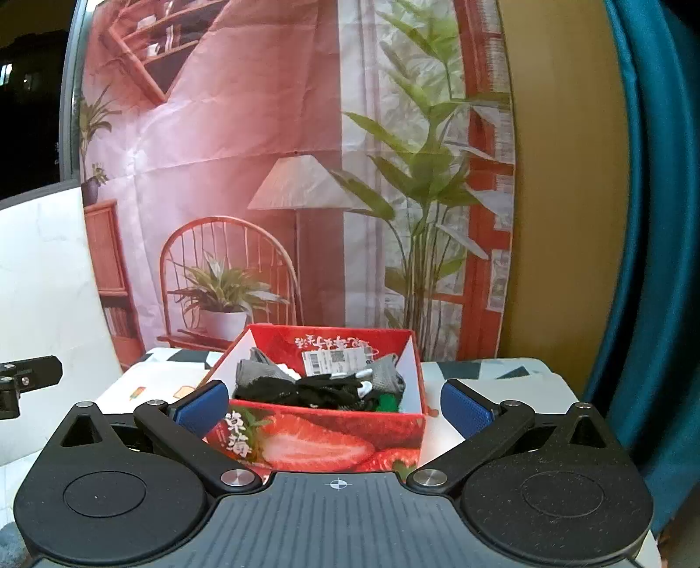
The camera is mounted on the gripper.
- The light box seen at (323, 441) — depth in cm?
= 39.5
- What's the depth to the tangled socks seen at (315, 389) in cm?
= 45.2
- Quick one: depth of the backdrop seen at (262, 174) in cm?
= 71.8
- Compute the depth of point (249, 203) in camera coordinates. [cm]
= 75.0
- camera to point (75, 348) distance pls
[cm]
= 104.1
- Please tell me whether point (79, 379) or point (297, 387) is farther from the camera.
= point (79, 379)
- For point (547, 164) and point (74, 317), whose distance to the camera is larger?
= point (74, 317)
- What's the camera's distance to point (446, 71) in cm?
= 57.1
